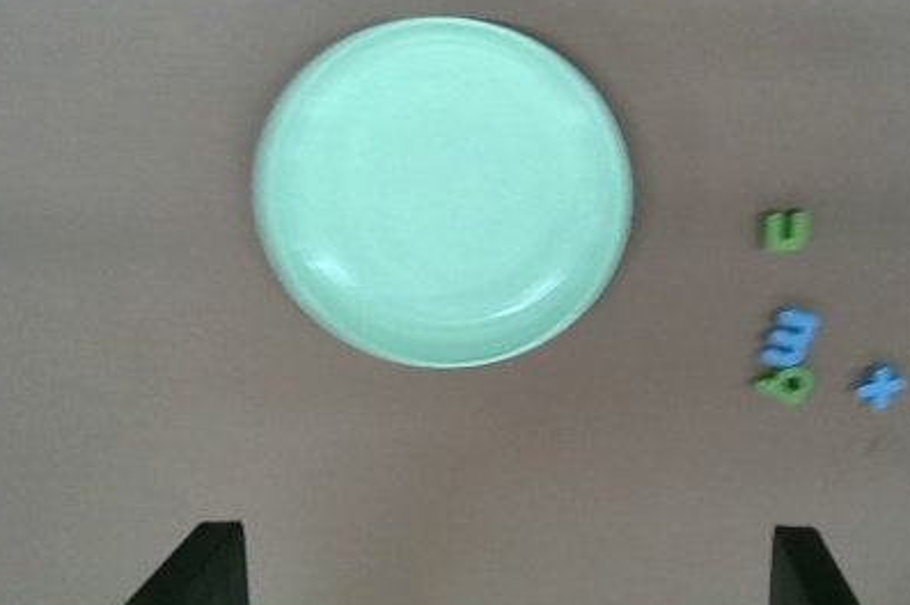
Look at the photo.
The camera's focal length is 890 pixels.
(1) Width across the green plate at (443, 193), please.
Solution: 20.6cm.
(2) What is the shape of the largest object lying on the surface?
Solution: Round
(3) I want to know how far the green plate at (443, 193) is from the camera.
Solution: 50.9cm.
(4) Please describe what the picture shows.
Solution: A pale green plate lies on a plain brownish-grey surface with four small blue and green letters to its right, and two dark gripper fingers are visible at the bottom edge.
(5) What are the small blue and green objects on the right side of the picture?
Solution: Small toy letters
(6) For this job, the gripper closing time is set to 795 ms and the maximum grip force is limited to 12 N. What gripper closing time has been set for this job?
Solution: 795 ms
